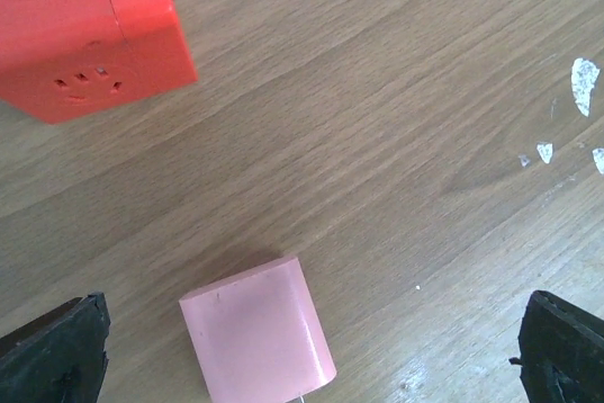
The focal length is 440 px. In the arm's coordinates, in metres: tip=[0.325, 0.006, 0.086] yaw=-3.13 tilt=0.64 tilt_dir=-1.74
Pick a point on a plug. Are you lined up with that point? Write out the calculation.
Plug: pixel (254, 325)
Spot straight below the gripper: (292, 296)
Offset right in the image ≈ -0.012 m
Offset up in the image ≈ -0.009 m
Image right, in the arm's axes = (cos(yaw), sin(yaw)) = (cos(-3.13), sin(-3.13)) = (-1.000, -0.012)
Image up, in the arm's axes = (-sin(yaw), cos(yaw)) = (0.012, -1.000)
Move = offset right × image right + offset up × image up = -0.012 × (-1.000, -0.012) + (-0.009) × (0.012, -1.000) = (0.012, 0.009) m
Target = tip + move = (0.325, 0.006) + (0.012, 0.009) = (0.337, 0.015) m
Length of the move = √(0.012² + 0.009²) = 0.015 m
Lined up (within 0.02 m)? 0.015 < 0.02, so yes
